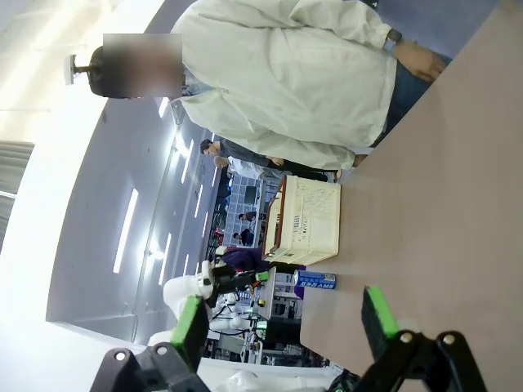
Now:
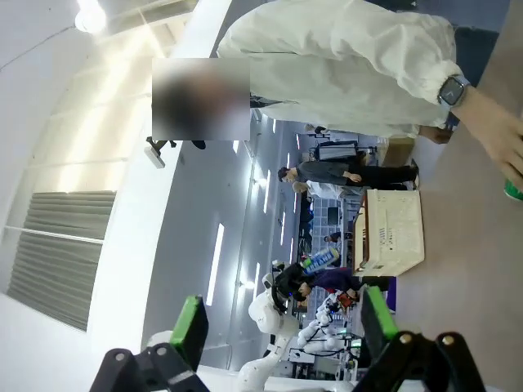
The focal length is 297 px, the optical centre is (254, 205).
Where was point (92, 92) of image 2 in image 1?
[30, 37]
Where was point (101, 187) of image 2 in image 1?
[21, 138]
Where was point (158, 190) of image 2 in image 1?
[76, 147]
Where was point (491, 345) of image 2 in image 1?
hidden
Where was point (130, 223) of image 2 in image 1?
[43, 179]
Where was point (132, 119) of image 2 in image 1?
[63, 70]
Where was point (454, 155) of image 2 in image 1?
[385, 154]
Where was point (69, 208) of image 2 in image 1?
out of view
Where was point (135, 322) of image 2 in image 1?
[40, 286]
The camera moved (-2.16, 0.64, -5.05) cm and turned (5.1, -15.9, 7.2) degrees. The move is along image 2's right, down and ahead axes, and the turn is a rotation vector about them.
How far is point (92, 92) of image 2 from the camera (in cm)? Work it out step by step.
In image 1: (30, 37)
Lens distortion: too large to triangulate
Depth by eye ≈ 320.9 cm
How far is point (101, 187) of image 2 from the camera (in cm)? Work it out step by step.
In image 1: (21, 138)
Lens distortion: too large to triangulate
Depth by eye ≈ 277.9 cm
